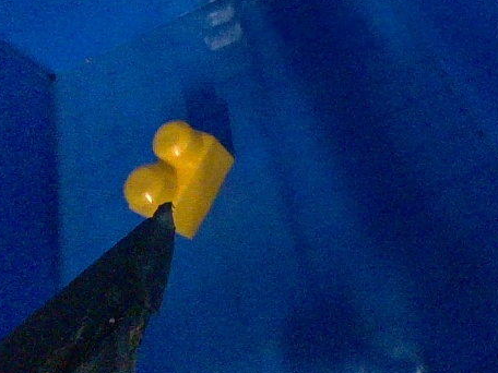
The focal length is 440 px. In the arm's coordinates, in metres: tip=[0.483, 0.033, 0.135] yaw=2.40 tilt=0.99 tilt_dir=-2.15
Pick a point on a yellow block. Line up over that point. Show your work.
Yellow block: pixel (178, 178)
Where the gripper would land: (406, 294)
Error right in the image ≈ -0.133 m
Error up in the image ≈ 0.074 m
Image right, in the arm's axes = (cos(yaw), sin(yaw)) = (cos(2.40), sin(2.40)) = (-0.737, 0.675)
Image up, in the arm's axes = (-sin(yaw), cos(yaw)) = (-0.675, -0.737)
Move = error right · image right + error up · image up = -0.133 · (-0.737, 0.675) + 0.074 · (-0.675, -0.737) = (0.048, -0.144) m
Goal = tip + move = (0.483, 0.033) + (0.048, -0.144) = (0.531, -0.111) m
Length of the move = √(0.048² + (-0.144)²) = 0.152 m
Lined up before the move (within 0.02 m)? 0.152 ≥ 0.02, so no
